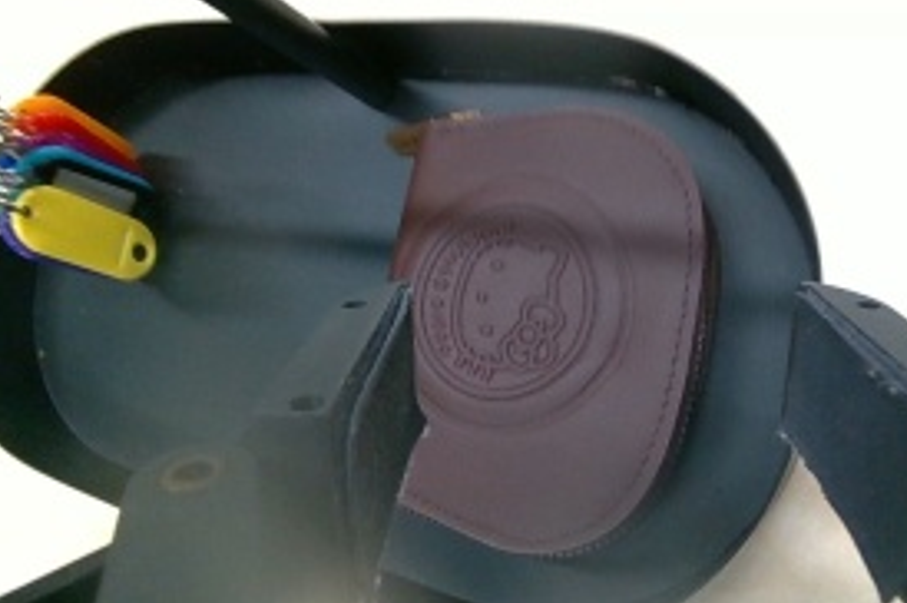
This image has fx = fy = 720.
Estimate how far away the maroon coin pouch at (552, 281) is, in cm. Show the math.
Real span ≈ 10.7 cm
Edges: (552, 114), (552, 554)
Span in the image = 554 − 114 = 440 px
Distance from the camera = focal length × real span / span in the image = 720 × 10.7 / 440 = 17.5 cm
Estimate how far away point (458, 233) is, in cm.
18.7
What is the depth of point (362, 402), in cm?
7.9
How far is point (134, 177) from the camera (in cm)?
25.9
